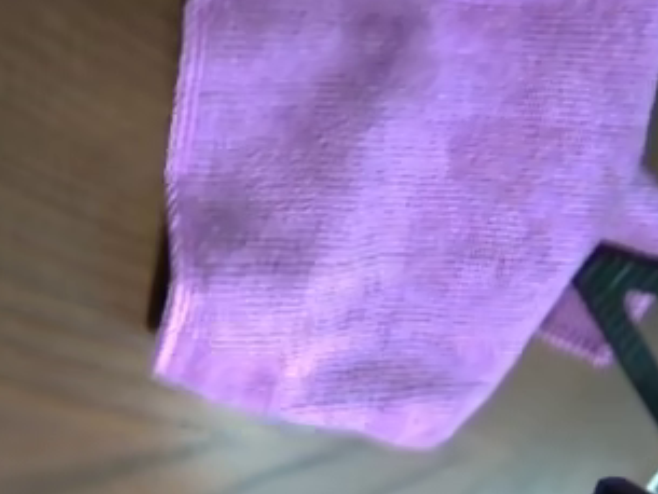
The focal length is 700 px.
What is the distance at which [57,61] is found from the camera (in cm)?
12.9

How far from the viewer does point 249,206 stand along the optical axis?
0.162 metres

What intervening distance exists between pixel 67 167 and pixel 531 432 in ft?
1.310

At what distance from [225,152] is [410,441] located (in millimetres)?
106

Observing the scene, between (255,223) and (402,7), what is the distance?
6.4cm

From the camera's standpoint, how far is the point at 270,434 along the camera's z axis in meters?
0.247

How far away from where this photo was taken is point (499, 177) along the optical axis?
19.0 centimetres

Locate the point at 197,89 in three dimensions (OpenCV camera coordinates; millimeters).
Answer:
(-29, -34, 151)

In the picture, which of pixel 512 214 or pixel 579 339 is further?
pixel 579 339

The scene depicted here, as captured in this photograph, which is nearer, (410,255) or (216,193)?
(216,193)

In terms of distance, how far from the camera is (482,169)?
18.9 cm

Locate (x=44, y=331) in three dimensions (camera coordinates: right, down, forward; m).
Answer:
(-0.066, 0.020, 0.156)

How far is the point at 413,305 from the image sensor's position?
0.629 ft

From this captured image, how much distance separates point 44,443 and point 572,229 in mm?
150

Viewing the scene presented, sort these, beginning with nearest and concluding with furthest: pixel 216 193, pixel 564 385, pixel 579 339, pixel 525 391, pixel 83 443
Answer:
1. pixel 216 193
2. pixel 83 443
3. pixel 579 339
4. pixel 525 391
5. pixel 564 385

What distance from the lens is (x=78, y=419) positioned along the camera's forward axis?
178 mm

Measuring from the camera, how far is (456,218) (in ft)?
0.625

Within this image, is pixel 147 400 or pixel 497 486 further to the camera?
pixel 497 486

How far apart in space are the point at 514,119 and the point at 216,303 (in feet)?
0.298

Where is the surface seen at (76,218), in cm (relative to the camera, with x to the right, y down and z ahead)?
(-5.5, -0.6, 14.8)

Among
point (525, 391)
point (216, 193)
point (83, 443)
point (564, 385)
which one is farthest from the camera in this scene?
point (564, 385)

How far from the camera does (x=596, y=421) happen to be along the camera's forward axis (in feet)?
1.883

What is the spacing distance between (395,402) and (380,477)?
152mm
